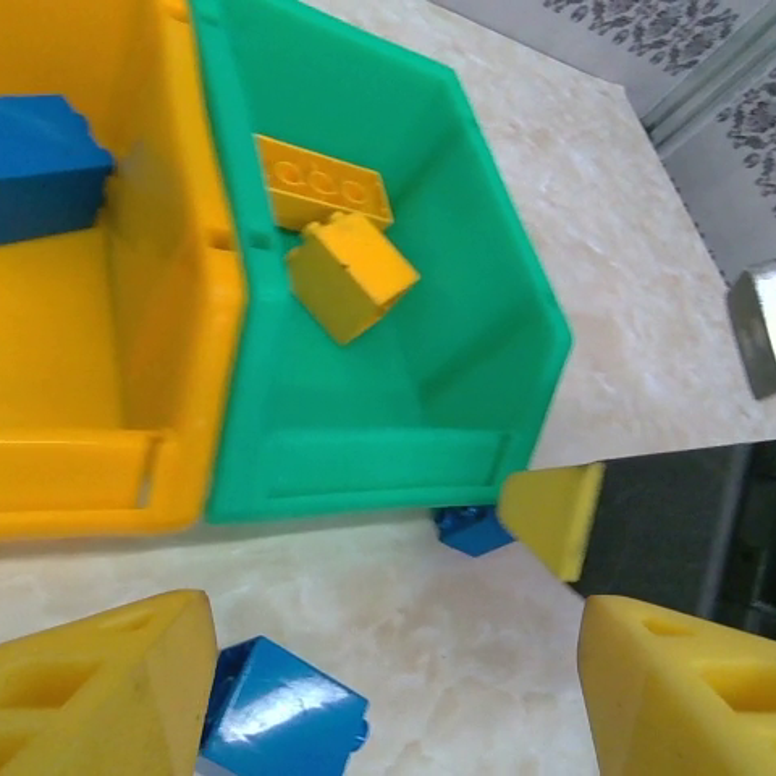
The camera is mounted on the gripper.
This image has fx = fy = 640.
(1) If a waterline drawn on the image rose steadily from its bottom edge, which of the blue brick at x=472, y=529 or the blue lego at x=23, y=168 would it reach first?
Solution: the blue brick
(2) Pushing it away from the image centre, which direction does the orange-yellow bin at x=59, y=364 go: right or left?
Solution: left
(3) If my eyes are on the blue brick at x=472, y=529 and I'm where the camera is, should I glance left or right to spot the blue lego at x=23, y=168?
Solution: left
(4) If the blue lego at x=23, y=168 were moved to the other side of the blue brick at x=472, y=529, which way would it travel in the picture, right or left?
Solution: right
